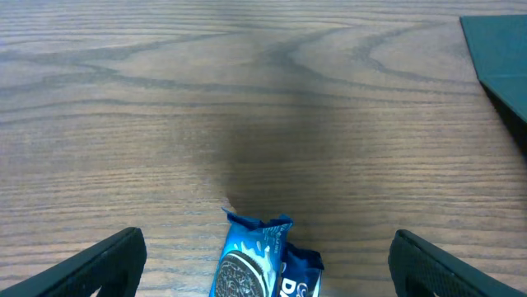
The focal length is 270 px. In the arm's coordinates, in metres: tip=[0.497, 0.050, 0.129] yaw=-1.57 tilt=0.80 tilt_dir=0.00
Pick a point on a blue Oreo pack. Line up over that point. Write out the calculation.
Blue Oreo pack: at (248, 271)
Spot straight below the gripper: (263, 244)
Gap right in the image ≈ -0.010 m
Gap up in the image ≈ -0.017 m
Image right, in the arm's axes = (cos(yaw), sin(yaw)) = (cos(-1.57), sin(-1.57)) = (0.001, -1.000)
Image up, in the arm's axes = (-sin(yaw), cos(yaw)) = (1.000, 0.001)
Move = gap right × image right + gap up × image up = -0.010 × (0.001, -1.000) + (-0.017) × (1.000, 0.001) = (-0.017, 0.010) m
New position = tip + move = (0.497, 0.050) + (-0.017, 0.010) = (0.480, 0.060) m
Length of the move = √((-0.017)² + 0.010²) = 0.01972 m
Lined up before moving (within 0.02 m)? 0.01972 < 0.02, so yes
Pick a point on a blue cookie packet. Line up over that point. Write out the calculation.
Blue cookie packet: at (302, 268)
Spot straight below the gripper: (263, 244)
Gap right in the image ≈ 0.028 m
Gap up in the image ≈ -0.017 m
Image right, in the arm's axes = (cos(yaw), sin(yaw)) = (cos(-1.57), sin(-1.57)) = (0.001, -1.000)
Image up, in the arm's axes = (-sin(yaw), cos(yaw)) = (1.000, 0.001)
Move = gap right × image right + gap up × image up = 0.028 × (0.001, -1.000) + (-0.017) × (1.000, 0.001) = (-0.017, -0.028) m
New position = tip + move = (0.497, 0.050) + (-0.017, -0.028) = (0.480, 0.022) m
Length of the move = √((-0.017)² + (-0.028)²) = 0.033 m
Lined up before moving (within 0.02 m)? 0.033 ≥ 0.02, so no
